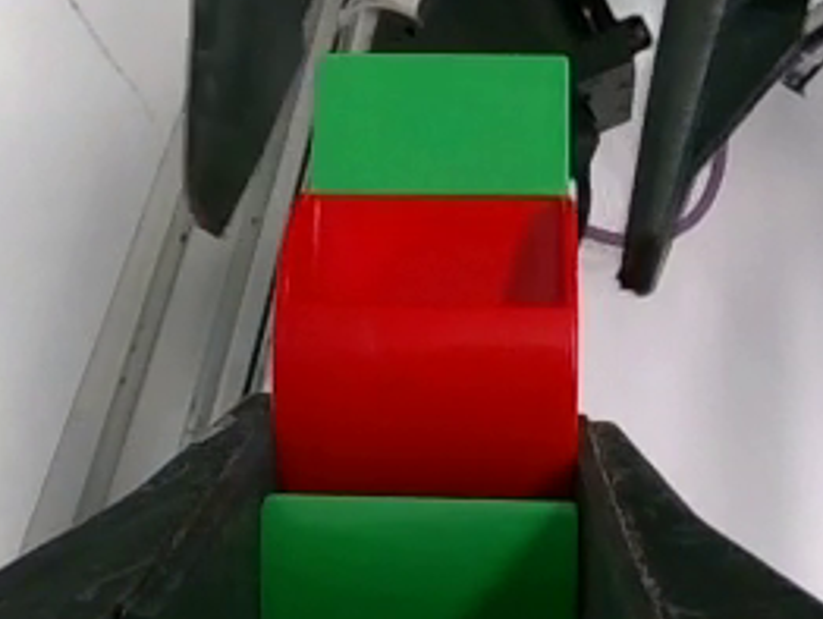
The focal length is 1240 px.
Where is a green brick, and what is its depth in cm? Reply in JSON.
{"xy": [409, 124], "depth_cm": 15.2}
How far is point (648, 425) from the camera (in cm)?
61.2
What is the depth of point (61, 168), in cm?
48.4
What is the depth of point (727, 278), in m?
0.70
